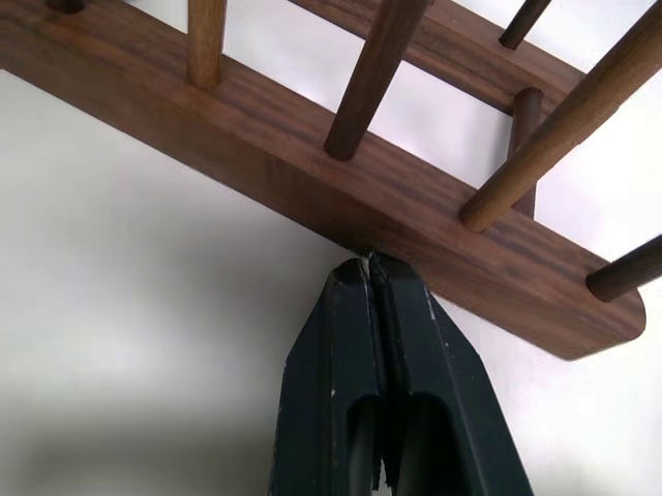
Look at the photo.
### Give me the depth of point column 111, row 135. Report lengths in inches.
Point column 111, row 135 sits about 4.2 inches away.

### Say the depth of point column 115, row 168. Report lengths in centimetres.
Looks like 10.3 centimetres.

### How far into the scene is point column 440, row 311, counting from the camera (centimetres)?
It's 7.2 centimetres away.

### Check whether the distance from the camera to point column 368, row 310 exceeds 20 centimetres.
nope

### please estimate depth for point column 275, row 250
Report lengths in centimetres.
Somewhere near 10.3 centimetres.

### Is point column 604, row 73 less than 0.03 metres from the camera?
nope

